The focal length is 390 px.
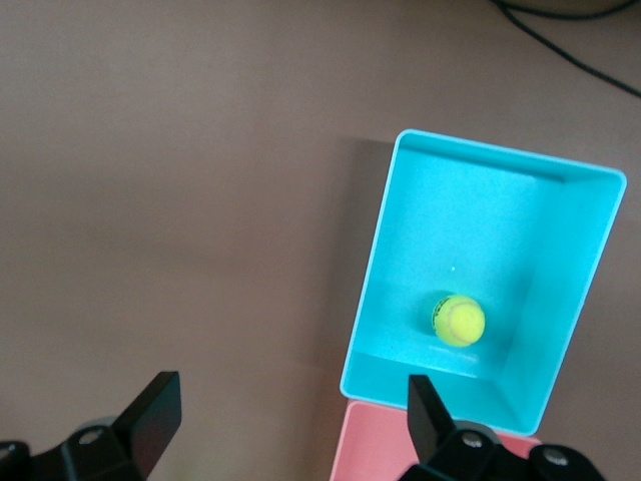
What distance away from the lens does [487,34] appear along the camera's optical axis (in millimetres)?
466

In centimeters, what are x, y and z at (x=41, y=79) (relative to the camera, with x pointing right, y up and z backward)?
(-38.1, 22.0, -51.9)

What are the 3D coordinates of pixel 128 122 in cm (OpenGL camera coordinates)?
(-26.3, 16.2, -52.1)

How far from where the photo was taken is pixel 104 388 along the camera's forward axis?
603 mm

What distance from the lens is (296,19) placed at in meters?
0.480

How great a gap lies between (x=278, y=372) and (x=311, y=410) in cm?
7.8

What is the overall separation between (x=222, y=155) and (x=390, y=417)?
1.471 feet

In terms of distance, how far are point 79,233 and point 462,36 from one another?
22.88 inches

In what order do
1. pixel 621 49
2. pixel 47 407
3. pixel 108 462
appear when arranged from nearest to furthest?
pixel 108 462 < pixel 621 49 < pixel 47 407

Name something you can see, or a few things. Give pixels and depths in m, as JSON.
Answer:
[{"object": "blue bin", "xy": [481, 221], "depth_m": 0.512}, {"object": "ball", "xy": [460, 321], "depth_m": 0.480}, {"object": "pink bin", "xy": [401, 451], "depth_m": 0.587}]

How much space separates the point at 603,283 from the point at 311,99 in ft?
1.495

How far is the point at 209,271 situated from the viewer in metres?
0.552

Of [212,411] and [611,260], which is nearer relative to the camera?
[611,260]

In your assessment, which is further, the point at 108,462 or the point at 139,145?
the point at 139,145

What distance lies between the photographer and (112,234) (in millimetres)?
553

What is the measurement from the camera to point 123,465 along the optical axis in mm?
91

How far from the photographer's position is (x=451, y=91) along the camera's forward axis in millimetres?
482

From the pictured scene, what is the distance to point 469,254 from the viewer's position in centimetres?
52.3
